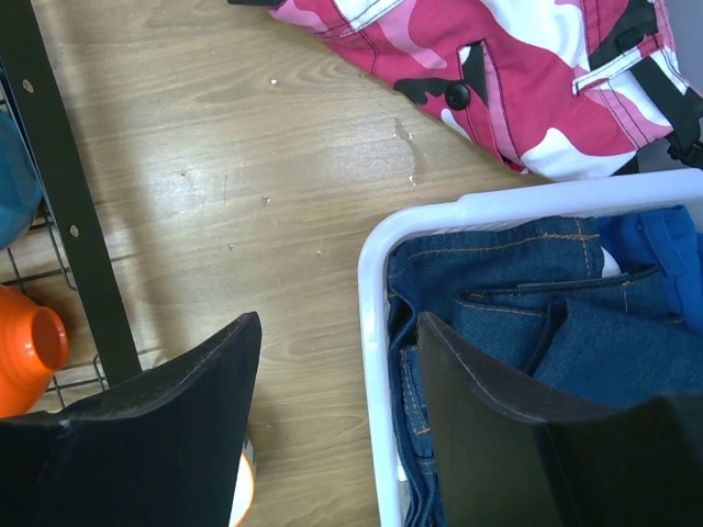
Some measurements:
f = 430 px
What's the horizontal offset of the blue bowl at pixel (20, 191) from the tool tip in this view, in inches? Count left as positive. 8.6
Should you shift left or right to be lined up with the white laundry basket at pixel (489, 211)? right
How far should the end effector advance along its axis to be level with the blue bowl at pixel (20, 191), in inches? 5.6
From the fingertips, how far forward (along the gripper axis) is the white laundry basket at pixel (489, 211), in inches? 3.9
